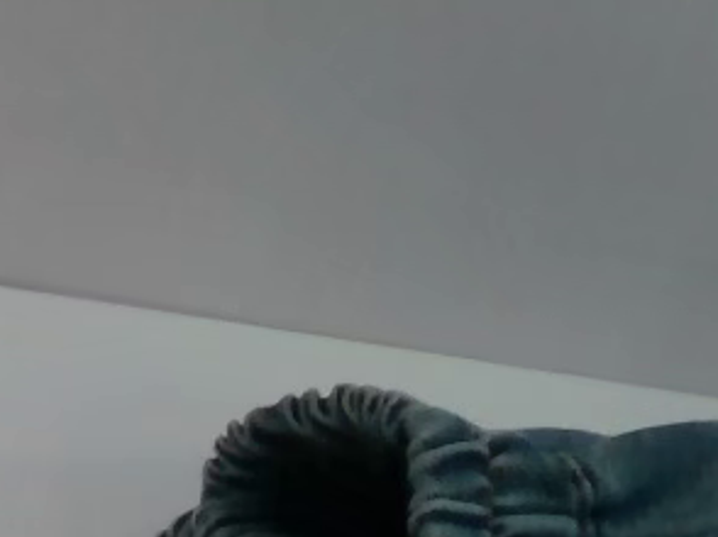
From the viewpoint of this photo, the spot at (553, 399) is 20.6 inches away.
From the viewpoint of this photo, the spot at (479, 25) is 16.6 inches away.
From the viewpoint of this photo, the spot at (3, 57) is 15.0 inches away.
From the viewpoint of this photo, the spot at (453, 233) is 18.8 inches away.
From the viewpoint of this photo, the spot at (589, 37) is 17.3 inches away.
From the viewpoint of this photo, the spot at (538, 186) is 18.6 inches away.
